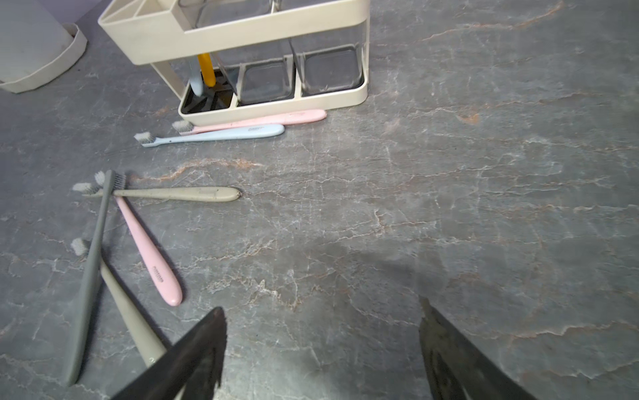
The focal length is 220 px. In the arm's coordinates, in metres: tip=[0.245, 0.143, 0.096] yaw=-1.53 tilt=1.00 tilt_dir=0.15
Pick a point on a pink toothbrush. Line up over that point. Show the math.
Pink toothbrush: pixel (309, 115)
Where the gripper would land: (340, 327)
Error right in the picture ≈ -0.026 m
Error up in the picture ≈ 0.193 m
Picture right, in the arm's axes = (cos(yaw), sin(yaw)) = (cos(-1.53), sin(-1.53)) = (0.041, -0.999)
Picture up, in the arm's axes = (-sin(yaw), cos(yaw)) = (0.999, 0.041)
Move = error right * picture right + error up * picture up = -0.026 * (0.041, -0.999) + 0.193 * (0.999, 0.041) = (0.192, 0.034) m
Target = tip + move = (0.245, 0.143) + (0.192, 0.034) = (0.437, 0.177) m
Length of the move = sqrt(0.192^2 + 0.034^2) = 0.195 m
Lined up to begin with (within 0.02 m)? 0.195 >= 0.02, so no
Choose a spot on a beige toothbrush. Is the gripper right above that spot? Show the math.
Beige toothbrush: pixel (200, 193)
Where the gripper would land: (340, 327)
Error right in the picture ≈ -0.138 m
Error up in the picture ≈ 0.111 m
Picture right, in the arm's axes = (cos(yaw), sin(yaw)) = (cos(-1.53), sin(-1.53)) = (0.041, -0.999)
Picture up, in the arm's axes = (-sin(yaw), cos(yaw)) = (0.999, 0.041)
Move = error right * picture right + error up * picture up = -0.138 * (0.041, -0.999) + 0.111 * (0.999, 0.041) = (0.105, 0.142) m
Target = tip + move = (0.245, 0.143) + (0.105, 0.142) = (0.350, 0.285) m
Length of the move = sqrt(0.105^2 + 0.142^2) = 0.177 m
Lined up (within 0.02 m)? 0.177 >= 0.02, so no
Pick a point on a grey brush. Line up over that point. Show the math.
Grey brush: pixel (87, 292)
Where the gripper would land: (340, 327)
Error right in the picture ≈ -0.223 m
Error up in the picture ≈ 0.024 m
Picture right, in the arm's axes = (cos(yaw), sin(yaw)) = (cos(-1.53), sin(-1.53)) = (0.041, -0.999)
Picture up, in the arm's axes = (-sin(yaw), cos(yaw)) = (0.999, 0.041)
Move = error right * picture right + error up * picture up = -0.223 * (0.041, -0.999) + 0.024 * (0.999, 0.041) = (0.015, 0.224) m
Target = tip + move = (0.245, 0.143) + (0.015, 0.224) = (0.260, 0.367) m
Length of the move = sqrt(0.015^2 + 0.224^2) = 0.225 m
Lined up to begin with (within 0.02 m)? 0.225 >= 0.02, so no
